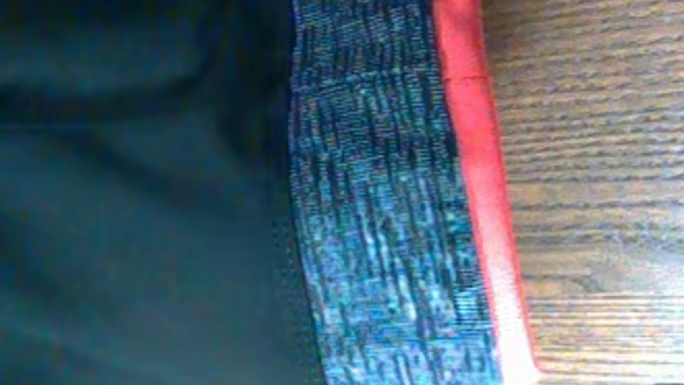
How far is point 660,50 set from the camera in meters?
0.144

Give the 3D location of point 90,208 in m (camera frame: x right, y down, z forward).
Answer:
(-0.069, 0.004, 0.181)

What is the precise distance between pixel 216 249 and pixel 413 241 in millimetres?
58

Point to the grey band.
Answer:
[374,179]

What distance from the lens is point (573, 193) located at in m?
0.159

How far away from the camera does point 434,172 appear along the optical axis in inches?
5.17

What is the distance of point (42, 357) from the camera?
216 mm

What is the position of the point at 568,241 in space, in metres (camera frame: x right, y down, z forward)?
(0.054, 0.011, 0.162)

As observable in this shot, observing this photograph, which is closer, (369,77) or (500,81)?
(369,77)

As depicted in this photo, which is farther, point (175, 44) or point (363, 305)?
point (175, 44)

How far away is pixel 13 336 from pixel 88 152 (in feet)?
0.257

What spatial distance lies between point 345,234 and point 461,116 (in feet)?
0.110

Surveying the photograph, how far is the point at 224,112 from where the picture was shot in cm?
16.4

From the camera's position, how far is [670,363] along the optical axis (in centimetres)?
16.3

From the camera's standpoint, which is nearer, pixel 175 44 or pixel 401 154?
pixel 401 154

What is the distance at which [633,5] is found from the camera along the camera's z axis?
14.3 centimetres

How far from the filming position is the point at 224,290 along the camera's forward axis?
17.1 centimetres

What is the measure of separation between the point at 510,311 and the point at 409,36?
5.7cm
